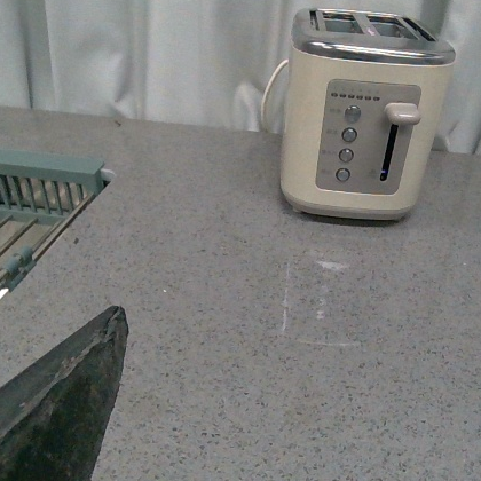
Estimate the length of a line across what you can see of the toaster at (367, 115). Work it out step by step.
Physical span ~ 14.7 cm
Edge pixels: (285, 108), (438, 122)
Apparent span = sqrt((438 - 285)**2 + (122 - 108)**2) = 154 px
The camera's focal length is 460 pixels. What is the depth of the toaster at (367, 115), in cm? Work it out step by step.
Distance = focal length * physical span / apparent span = 460 * 14.7 / 154 = 43.9 cm
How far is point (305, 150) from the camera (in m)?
0.453
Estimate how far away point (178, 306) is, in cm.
37.9
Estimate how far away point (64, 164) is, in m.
0.592
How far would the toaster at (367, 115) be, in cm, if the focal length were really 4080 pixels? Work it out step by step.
Distance = focal length * physical span / apparent span = 4080 * 14.7 / 154 = 389.5 cm
